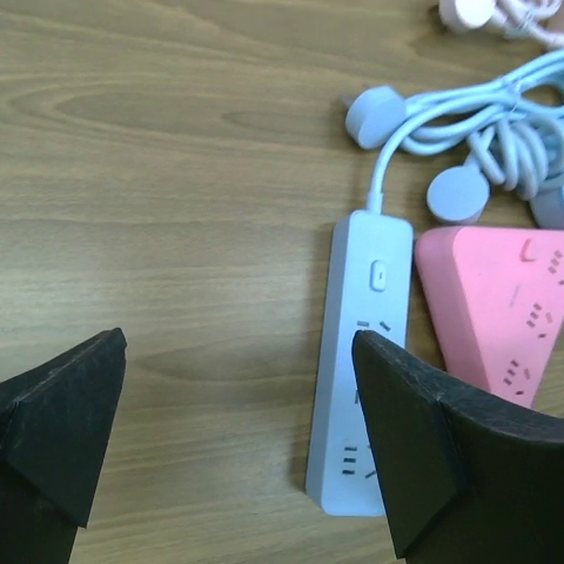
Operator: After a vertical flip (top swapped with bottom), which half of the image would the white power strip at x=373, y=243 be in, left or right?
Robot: right
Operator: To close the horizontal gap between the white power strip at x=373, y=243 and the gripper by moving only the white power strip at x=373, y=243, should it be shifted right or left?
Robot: left
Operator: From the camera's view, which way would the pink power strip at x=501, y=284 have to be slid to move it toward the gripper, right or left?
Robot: left
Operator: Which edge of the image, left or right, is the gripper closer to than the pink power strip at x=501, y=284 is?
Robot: left
